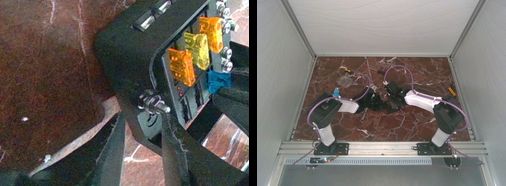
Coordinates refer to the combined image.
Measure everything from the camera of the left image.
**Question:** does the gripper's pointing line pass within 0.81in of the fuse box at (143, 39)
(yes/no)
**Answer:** no

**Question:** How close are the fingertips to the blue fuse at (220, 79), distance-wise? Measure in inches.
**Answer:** 2.2in

